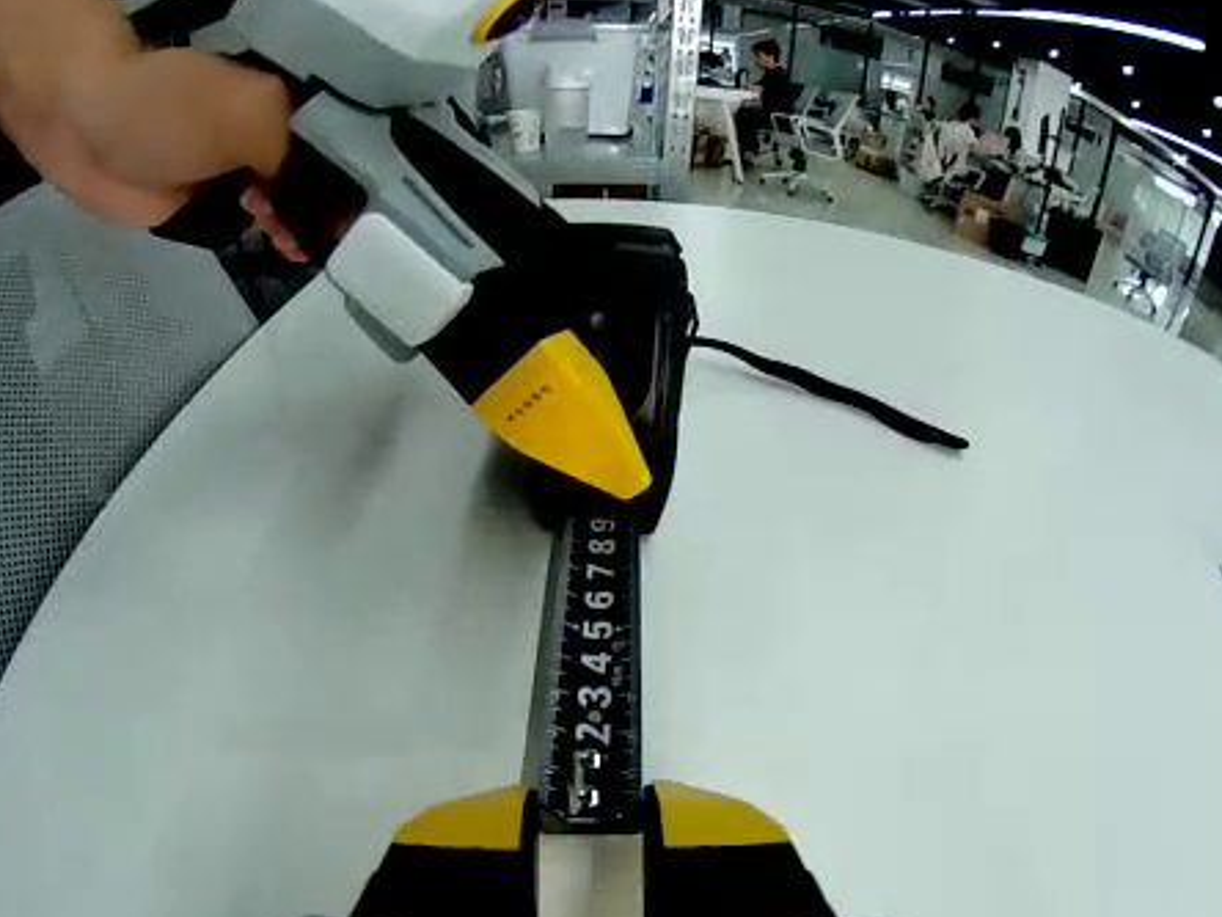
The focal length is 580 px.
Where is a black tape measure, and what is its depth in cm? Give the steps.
Location: (584, 673)
Edge pixels: (537, 673), (636, 671)
Span in pixels = √((636 − 537)² + (673 − 671)²) = 99 px
Actual span ≈ 2.5 cm
Distance from the camera = focal length × actual span ÷ span in pixels = 580 × 2.5 ÷ 99 = 14.6 cm
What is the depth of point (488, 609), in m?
0.17
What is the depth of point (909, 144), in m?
4.00
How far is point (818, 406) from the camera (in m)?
0.25
